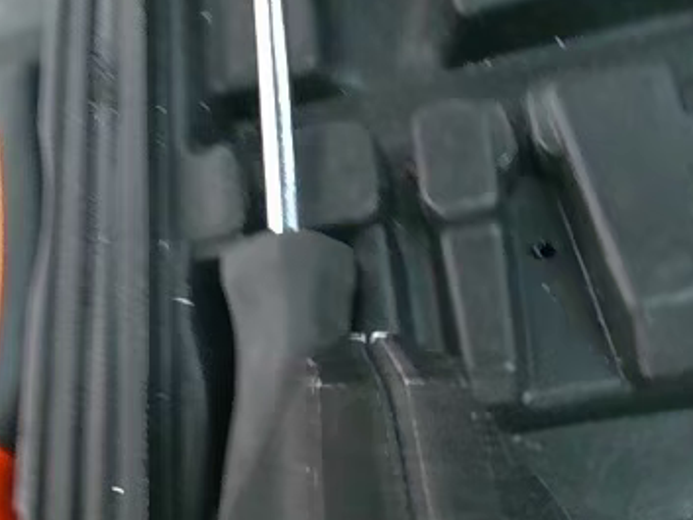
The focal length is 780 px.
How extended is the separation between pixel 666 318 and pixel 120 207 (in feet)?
0.279

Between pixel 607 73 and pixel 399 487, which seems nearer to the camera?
pixel 399 487

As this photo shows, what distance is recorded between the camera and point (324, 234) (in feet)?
0.404

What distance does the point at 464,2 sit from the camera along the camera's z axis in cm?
14.2

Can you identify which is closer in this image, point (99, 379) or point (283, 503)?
point (283, 503)

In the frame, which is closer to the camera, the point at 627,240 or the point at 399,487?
the point at 399,487

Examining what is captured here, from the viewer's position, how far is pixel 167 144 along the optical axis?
0.136 metres

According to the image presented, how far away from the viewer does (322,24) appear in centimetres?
15.4

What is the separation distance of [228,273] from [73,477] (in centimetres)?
3.8

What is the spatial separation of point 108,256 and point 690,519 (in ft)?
0.311

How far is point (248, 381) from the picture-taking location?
0.111 meters

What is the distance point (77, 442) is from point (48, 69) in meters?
0.076

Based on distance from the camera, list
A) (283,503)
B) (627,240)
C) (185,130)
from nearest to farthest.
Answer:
1. (283,503)
2. (627,240)
3. (185,130)

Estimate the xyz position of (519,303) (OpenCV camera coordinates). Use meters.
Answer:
(0.025, 0.006, 0.115)

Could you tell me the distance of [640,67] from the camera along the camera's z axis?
122 millimetres

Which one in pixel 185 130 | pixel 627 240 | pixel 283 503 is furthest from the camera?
pixel 185 130

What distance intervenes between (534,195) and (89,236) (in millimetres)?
72

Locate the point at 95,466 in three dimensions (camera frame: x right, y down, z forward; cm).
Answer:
(-3.6, 2.9, 10.6)

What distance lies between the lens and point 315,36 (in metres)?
0.152

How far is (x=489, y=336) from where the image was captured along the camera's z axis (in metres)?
0.111

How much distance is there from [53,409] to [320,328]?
4.2cm

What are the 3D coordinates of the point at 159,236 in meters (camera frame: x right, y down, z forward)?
(-0.031, -0.004, 0.126)

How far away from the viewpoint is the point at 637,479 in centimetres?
11.0
